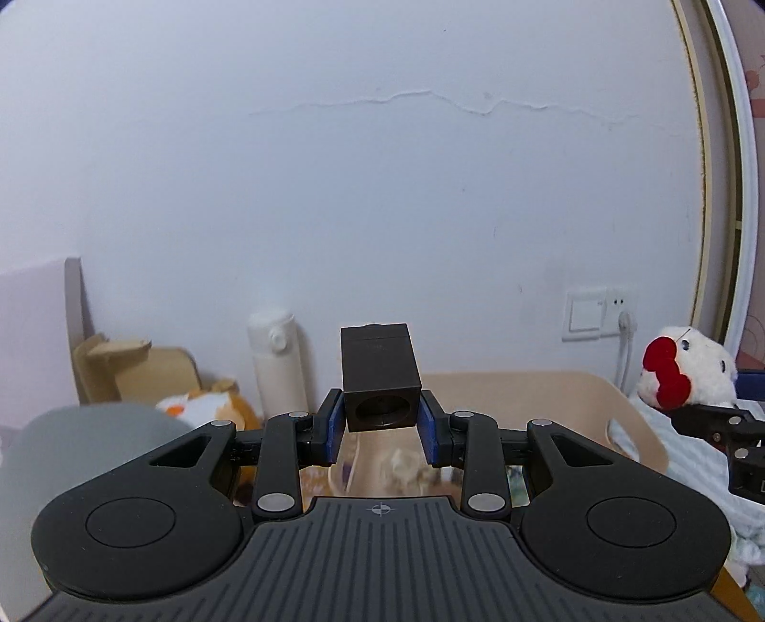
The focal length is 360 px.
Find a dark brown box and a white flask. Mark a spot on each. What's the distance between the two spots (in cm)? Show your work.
Dark brown box: at (380, 378), depth ≈ 13.8 cm
White flask: at (278, 359), depth ≈ 43.5 cm
Difference across the image ≈ 13.5 cm
Depth difference = 43.5 − 13.8 = 29.7 cm
Straight-line distance = √(difference across the image² + depth difference²) = √(13.5² + 29.7²) = 32.6 cm
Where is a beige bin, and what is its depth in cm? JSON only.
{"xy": [564, 387], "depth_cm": 38.8}
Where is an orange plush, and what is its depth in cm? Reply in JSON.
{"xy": [215, 406], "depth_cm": 36.4}
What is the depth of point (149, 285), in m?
0.45
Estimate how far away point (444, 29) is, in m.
0.38
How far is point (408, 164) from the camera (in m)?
0.44
